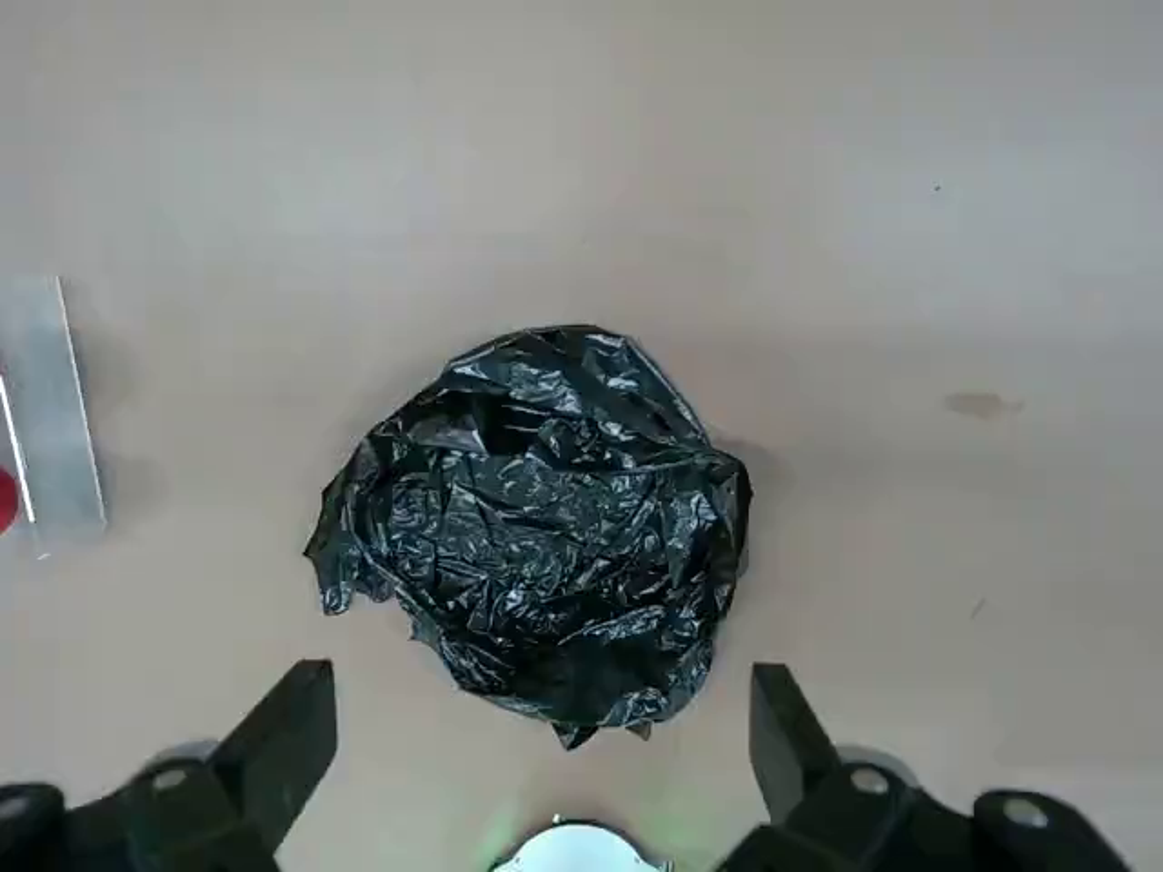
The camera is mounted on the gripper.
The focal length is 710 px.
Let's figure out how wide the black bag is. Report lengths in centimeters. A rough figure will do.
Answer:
34 centimeters
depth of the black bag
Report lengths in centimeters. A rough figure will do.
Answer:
64 centimeters
